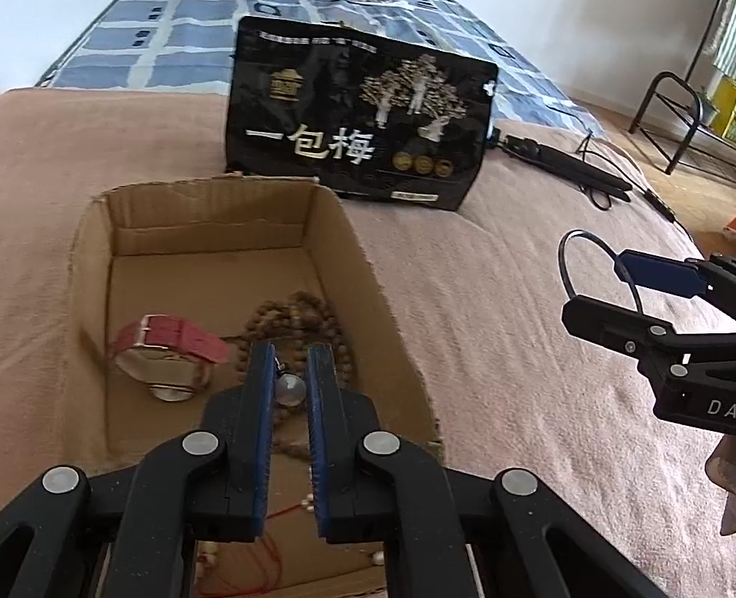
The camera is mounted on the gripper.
the surface at (510, 420) distance to camera: 31cm
the cardboard box seen at (211, 219) camera depth: 31cm
the surface at (621, 153) depth value: 70cm
direct distance the surface at (466, 207)–the cardboard box seen at (211, 219): 26cm
the surface at (518, 96) z-depth: 74cm
distance from the surface at (621, 153) to the surface at (234, 311): 74cm
shallower of the surface at (234, 311) and the surface at (16, 113): the surface at (234, 311)
line length the surface at (16, 113) to the surface at (510, 420): 56cm
